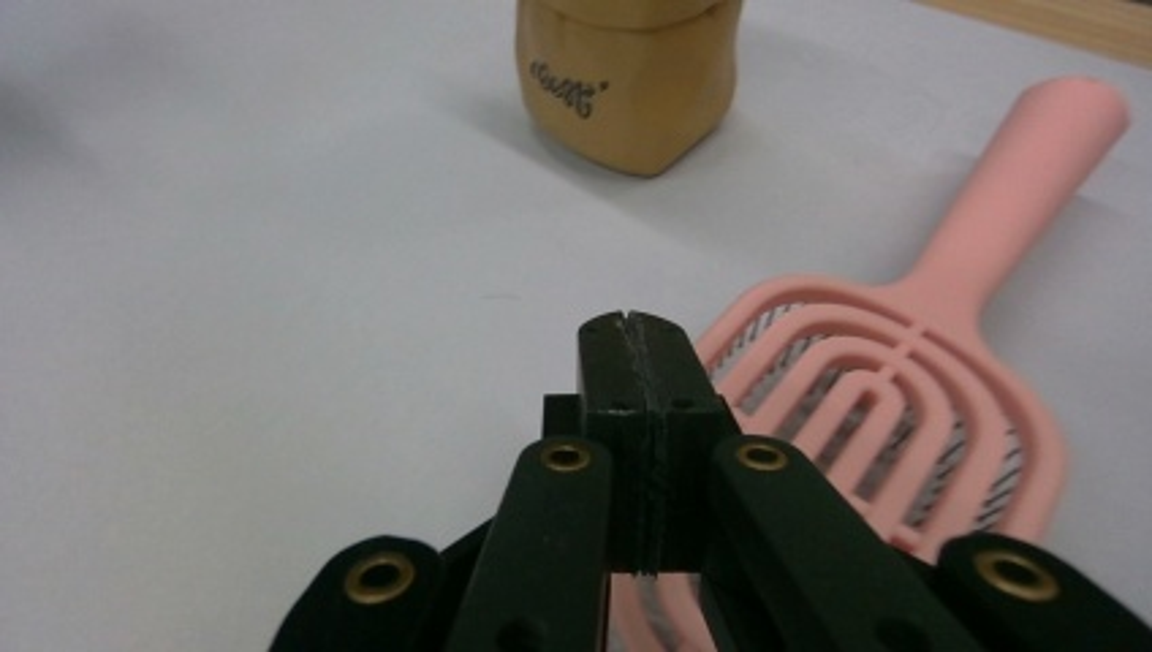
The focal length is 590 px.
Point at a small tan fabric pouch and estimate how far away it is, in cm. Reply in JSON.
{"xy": [626, 61], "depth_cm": 18.6}
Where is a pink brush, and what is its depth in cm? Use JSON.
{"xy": [857, 370], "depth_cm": 14.1}
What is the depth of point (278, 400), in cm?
18.2
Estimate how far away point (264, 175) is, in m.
0.249
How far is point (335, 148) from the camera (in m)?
0.256
